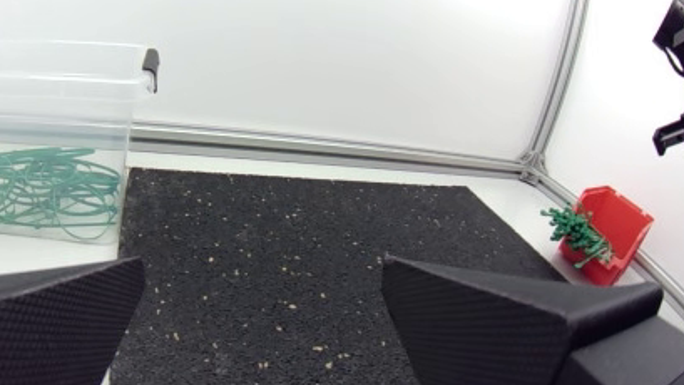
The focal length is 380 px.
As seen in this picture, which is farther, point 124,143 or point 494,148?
point 494,148

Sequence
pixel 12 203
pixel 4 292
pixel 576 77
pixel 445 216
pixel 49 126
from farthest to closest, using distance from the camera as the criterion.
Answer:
pixel 576 77, pixel 445 216, pixel 12 203, pixel 49 126, pixel 4 292

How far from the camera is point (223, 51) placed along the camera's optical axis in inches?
21.39

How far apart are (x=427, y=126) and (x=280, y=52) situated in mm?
361

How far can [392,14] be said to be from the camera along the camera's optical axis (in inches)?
24.79

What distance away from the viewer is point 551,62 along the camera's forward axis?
86.8 centimetres

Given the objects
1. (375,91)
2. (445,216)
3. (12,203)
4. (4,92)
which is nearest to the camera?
(4,92)

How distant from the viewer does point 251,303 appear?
31.5 cm

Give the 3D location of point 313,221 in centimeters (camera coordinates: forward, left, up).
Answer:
(46.5, 3.4, -3.6)

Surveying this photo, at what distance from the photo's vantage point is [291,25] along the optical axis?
0.569 metres

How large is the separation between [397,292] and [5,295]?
0.295 feet

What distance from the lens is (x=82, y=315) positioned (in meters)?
0.065

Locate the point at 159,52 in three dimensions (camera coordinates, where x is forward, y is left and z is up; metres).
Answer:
(0.501, 0.272, 0.214)

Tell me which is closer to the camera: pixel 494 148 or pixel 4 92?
pixel 4 92

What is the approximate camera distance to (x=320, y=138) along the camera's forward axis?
690 mm

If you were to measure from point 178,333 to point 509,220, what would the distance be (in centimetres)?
62.3

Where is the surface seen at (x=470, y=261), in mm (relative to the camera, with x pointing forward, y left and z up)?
(488, -176, -93)

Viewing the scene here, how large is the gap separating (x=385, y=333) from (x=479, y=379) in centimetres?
28.1

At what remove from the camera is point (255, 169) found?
57.8cm

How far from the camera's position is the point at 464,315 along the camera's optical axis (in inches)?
2.81

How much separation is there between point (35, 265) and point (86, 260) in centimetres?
5.2

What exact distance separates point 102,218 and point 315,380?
0.247 metres

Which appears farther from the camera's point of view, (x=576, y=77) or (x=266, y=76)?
(x=576, y=77)
